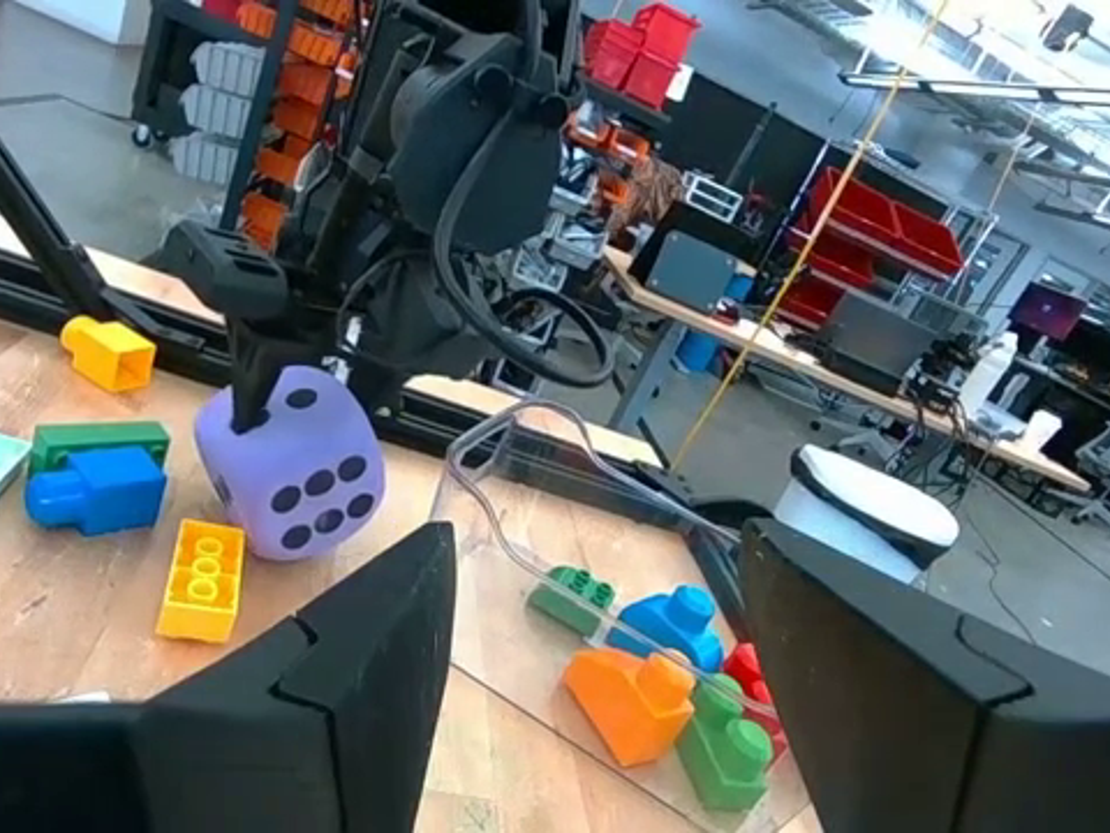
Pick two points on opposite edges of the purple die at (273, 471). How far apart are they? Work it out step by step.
Actual span: about 8.3 cm
Opposite edges: (221, 494), (370, 430)
Span in pixels = sqrt((370 - 221)^2 + (494 - 430)^2) = 162 px
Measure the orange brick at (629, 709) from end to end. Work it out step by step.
Actual span: about 5.7 cm
Opposite edges: (629, 653), (629, 764)
Span in pixels = 764 - 653 = 111 px
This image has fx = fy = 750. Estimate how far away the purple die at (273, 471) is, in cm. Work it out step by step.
Distance = focal length * actual span / span in pixels = 750 * 8.3 / 162 = 38.4 cm
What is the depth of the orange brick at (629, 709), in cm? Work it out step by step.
Distance = focal length * actual span / span in pixels = 750 * 5.7 / 111 = 38.5 cm
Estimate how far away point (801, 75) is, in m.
4.76
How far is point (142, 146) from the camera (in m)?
3.75
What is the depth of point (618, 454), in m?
0.74
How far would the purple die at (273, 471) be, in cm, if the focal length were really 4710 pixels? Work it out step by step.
Distance = focal length * actual span / span in pixels = 4710 * 8.3 / 162 = 241.3 cm
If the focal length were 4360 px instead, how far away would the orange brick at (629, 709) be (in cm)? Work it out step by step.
Distance = focal length * actual span / span in pixels = 4360 * 5.7 / 111 = 223.9 cm
